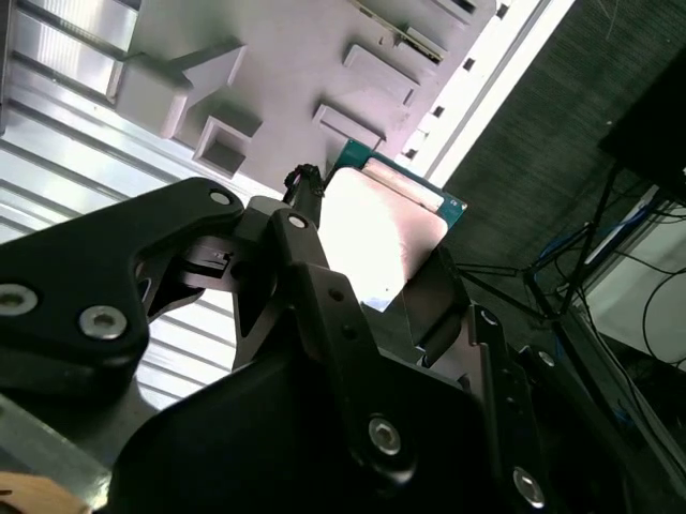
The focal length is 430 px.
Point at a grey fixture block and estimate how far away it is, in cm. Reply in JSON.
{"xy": [377, 72], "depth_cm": 30.5}
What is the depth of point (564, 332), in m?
1.014
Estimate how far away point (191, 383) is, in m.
0.512
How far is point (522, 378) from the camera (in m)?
0.096
